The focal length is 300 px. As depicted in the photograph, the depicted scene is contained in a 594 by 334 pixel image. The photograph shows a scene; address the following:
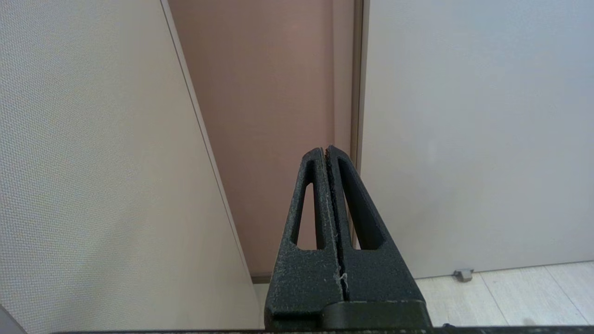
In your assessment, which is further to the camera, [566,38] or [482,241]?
[482,241]

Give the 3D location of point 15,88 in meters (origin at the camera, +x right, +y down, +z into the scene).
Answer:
(-0.171, -0.050, 0.181)

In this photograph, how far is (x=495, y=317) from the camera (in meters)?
0.789

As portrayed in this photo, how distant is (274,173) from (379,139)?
249mm

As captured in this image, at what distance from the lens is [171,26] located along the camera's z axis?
0.406 metres

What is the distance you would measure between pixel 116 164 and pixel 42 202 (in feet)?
0.269

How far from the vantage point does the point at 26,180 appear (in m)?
0.183

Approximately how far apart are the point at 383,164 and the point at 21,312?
1.862 ft

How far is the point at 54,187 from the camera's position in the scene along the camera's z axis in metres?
0.202

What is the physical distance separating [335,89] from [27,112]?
457 mm

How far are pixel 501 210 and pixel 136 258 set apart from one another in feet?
2.501

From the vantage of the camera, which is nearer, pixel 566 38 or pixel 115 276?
pixel 115 276

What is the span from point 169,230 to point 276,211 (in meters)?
0.420

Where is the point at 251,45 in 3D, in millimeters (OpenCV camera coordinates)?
(-83, -224, 536)

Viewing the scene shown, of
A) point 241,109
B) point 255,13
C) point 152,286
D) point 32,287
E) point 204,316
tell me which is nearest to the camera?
point 32,287

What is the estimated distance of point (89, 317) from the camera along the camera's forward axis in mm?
224

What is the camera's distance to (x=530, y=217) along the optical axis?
726 mm

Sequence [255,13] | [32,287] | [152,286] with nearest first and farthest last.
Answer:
[32,287] < [152,286] < [255,13]

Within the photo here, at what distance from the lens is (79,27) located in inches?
9.40

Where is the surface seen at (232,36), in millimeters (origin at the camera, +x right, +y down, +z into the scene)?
(-114, -237, 528)

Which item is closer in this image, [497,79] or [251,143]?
[497,79]

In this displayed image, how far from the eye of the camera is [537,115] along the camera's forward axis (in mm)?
559

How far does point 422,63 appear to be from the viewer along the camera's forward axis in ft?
1.633
